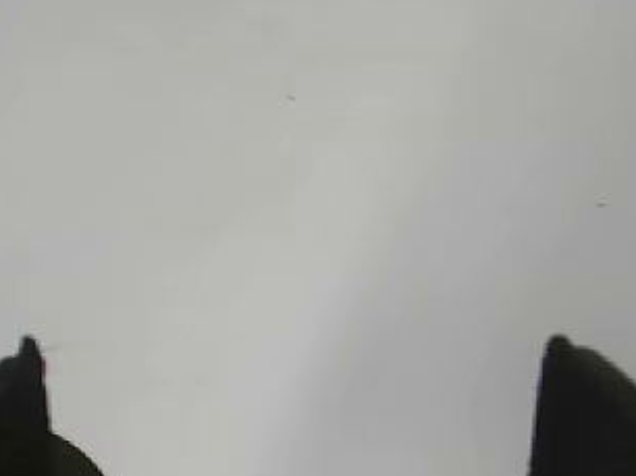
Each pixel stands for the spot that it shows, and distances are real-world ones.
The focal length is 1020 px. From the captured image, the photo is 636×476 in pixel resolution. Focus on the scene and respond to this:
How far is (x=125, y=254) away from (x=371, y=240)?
0.09 metres

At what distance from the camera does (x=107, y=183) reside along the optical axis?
0.36 m

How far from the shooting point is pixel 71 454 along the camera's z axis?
13.19 inches

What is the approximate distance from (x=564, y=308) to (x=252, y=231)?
0.11 meters

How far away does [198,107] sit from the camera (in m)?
0.37

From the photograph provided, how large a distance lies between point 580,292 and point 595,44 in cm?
9.4

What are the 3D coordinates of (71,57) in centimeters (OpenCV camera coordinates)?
(-9.2, -6.8, 38.0)

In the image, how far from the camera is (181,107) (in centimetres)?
37.2

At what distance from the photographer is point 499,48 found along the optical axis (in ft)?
1.23

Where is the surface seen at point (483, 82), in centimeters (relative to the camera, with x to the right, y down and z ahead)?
(6.0, -5.7, 37.0)

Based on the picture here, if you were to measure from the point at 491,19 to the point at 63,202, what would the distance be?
0.559 ft

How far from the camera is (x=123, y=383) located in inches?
13.44

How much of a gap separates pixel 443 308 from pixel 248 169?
3.34 inches

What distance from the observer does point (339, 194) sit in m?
0.36

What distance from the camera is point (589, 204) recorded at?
1.162ft

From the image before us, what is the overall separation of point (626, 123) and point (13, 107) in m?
0.22

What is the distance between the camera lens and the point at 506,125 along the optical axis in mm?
364

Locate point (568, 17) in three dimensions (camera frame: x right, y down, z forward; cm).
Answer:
(9.2, -8.1, 37.6)
